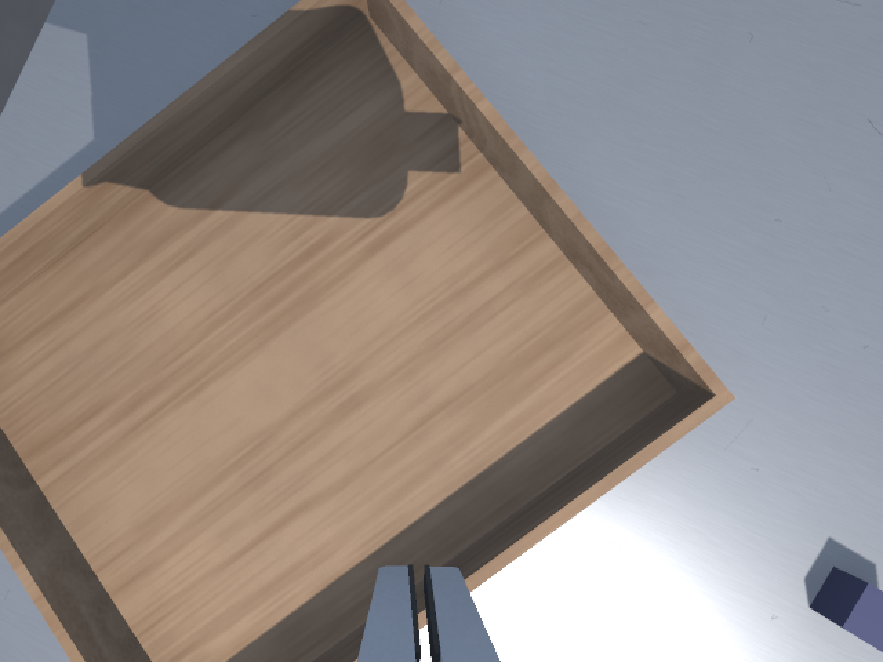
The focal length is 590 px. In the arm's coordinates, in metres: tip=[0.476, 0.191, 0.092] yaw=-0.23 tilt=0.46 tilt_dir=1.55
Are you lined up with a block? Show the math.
Block: pixel (864, 611)
Where the gripper would land: (424, 458)
Error right in the image ~ 0.180 m
Error up in the image ~ -0.055 m
Image right, in the arm's axes = (cos(yaw), sin(yaw)) = (cos(-0.23), sin(-0.23)) = (0.974, -0.228)
Image up, in the arm's axes = (-sin(yaw), cos(yaw)) = (0.228, 0.974)
Move = error right * image right + error up * image up = 0.180 * (0.974, -0.228) + (-0.055) * (0.228, 0.974) = (0.163, -0.095) m
Target = tip + move = (0.476, 0.191) + (0.163, -0.095) = (0.639, 0.096) m
Distance to move = sqrt(0.163**2 + (-0.095)**2) = 0.189 m
Lined up (within 0.02 m)? 0.189 >= 0.02, so no
